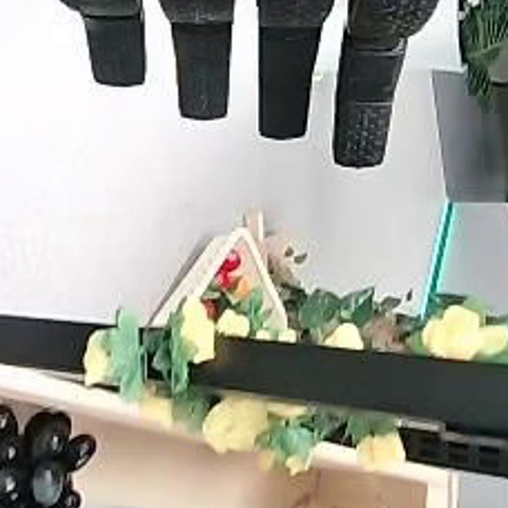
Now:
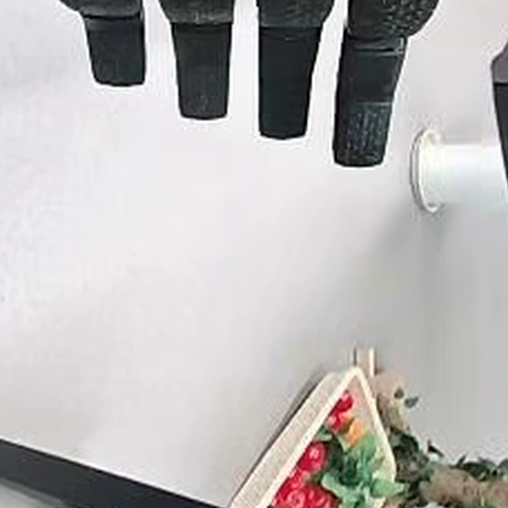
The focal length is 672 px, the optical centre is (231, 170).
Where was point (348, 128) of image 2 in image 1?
on the gripper
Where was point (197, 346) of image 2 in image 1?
[68, 214]
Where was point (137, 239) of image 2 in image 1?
out of view
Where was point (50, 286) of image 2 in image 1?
out of view
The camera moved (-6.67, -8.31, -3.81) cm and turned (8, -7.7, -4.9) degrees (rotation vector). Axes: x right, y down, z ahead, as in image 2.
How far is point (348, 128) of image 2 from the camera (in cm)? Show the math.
In image 1: it moves with the camera, so can't triangulate
Depth ≈ 16.7 cm
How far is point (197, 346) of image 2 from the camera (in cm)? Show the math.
In image 1: (68, 214)
Lens distortion: small
With the camera's turn undone = (68, 214) rotated by (-8, 7.7, 4.9) degrees = (152, 297)
Parallax in y = 297 - 346 = -49 px
Pixels from centre = 297 - 170 = 127 px
Depth = (focal length × move down - pixels from centre × move ahead) / parallax = (672 × (-8.31) - 127 × (-3.81)) / (-49) = (-5584.32 - (-483.87)) / (-49) = -5100.45 / (-49) = 104.1 cm
